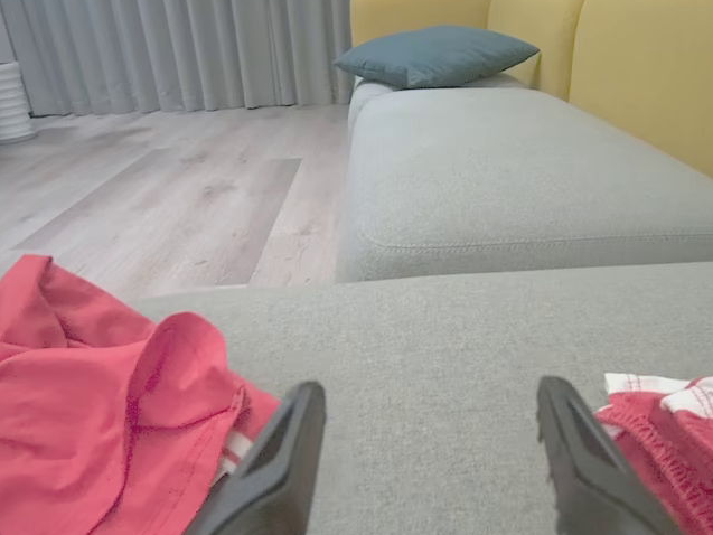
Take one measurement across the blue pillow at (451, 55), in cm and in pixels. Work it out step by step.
True span ≈ 64.0 cm
Endpoints: (336, 61), (537, 52)
Span in the image = √((537 − 336)² + (61 − 52)²) = 201 px
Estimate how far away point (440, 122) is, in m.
1.06
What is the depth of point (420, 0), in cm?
250.1
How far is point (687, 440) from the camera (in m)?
0.22
